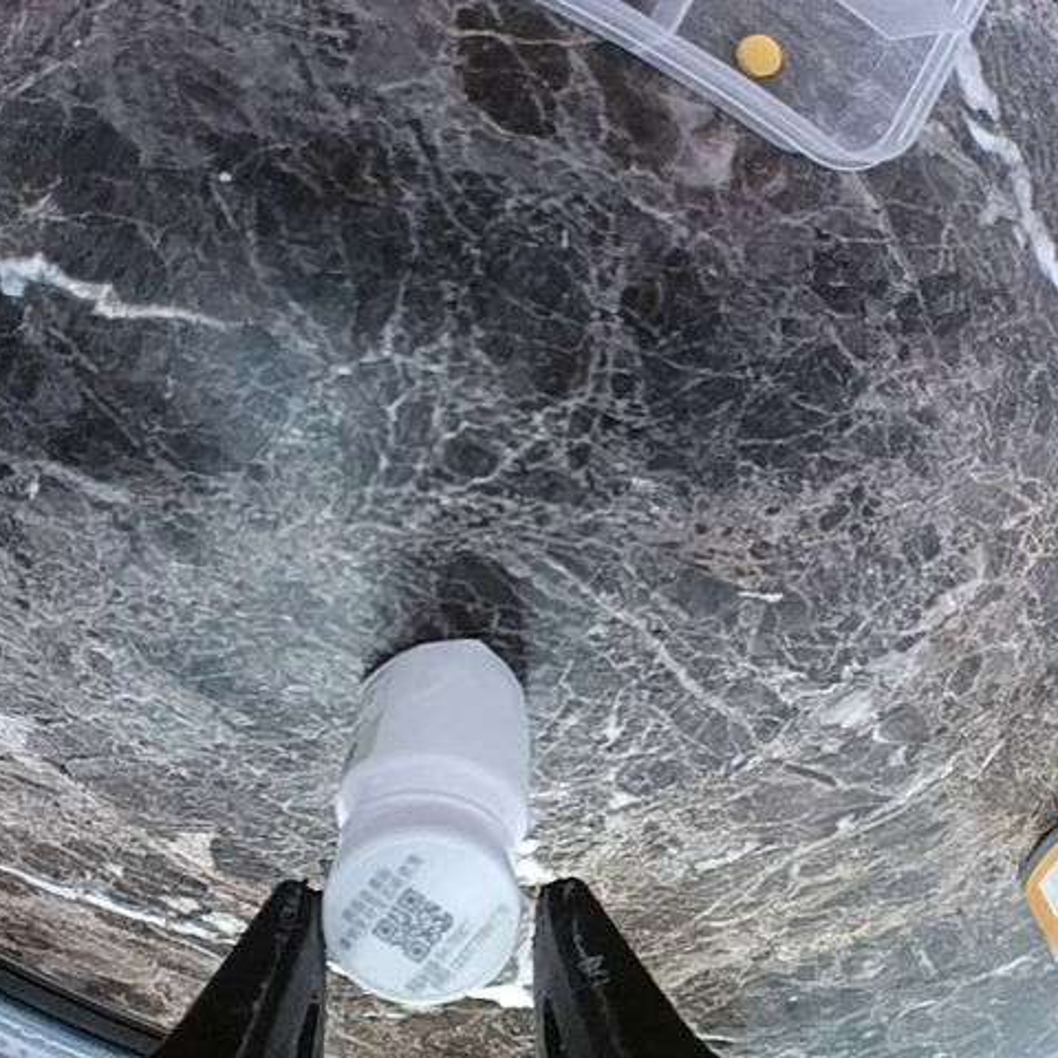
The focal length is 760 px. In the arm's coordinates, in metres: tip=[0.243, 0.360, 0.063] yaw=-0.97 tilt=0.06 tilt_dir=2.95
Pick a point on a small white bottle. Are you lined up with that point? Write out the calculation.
Small white bottle: pixel (430, 805)
Going straight down, the gripper lands at: (429, 914)
Offset right in the picture ≈ 0.000 m
Offset up in the picture ≈ 0.013 m
Picture right, in the arm's axes = (cos(yaw), sin(yaw)) = (cos(-0.97), sin(-0.97)) = (0.565, -0.825)
Picture up, in the arm's axes = (-sin(yaw), cos(yaw)) = (0.825, 0.565)
Move = offset right * picture right + offset up * picture up = 0.000 * (0.565, -0.825) + 0.013 * (0.825, 0.565) = (0.011, 0.007) m
Target = tip + move = (0.243, 0.360) + (0.011, 0.007) = (0.254, 0.367) m
Distance to move = sqrt(0.011^2 + 0.007^2) = 0.013 m
Lined up (within 0.02 m)? 0.013 < 0.02, so yes
